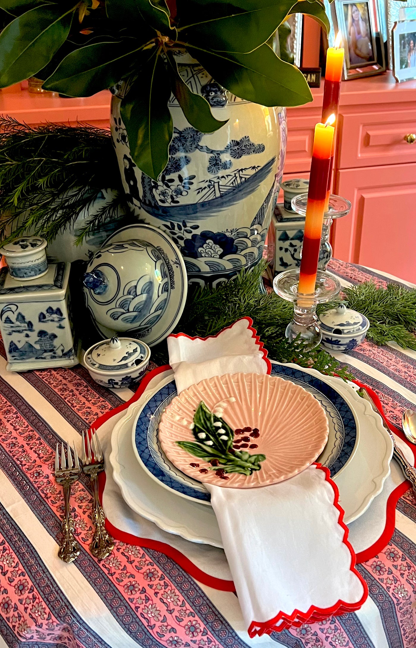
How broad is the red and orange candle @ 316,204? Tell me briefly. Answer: Something like 0.8 in.
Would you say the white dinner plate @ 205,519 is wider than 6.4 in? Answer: Yes
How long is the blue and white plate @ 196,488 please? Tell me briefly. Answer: I make the blue and white plate @ 196,488 about 9.9 in.
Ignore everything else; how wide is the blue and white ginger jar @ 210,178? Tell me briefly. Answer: My estimate is 8.7 in.
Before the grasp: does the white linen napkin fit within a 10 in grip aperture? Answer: Yes
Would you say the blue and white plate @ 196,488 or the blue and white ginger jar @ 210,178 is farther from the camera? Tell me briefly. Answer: The blue and white ginger jar is the more distant one.
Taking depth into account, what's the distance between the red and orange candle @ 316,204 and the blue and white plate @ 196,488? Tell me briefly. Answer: That's roughly 14.0 in.
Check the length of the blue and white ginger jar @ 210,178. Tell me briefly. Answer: 12.3 in.
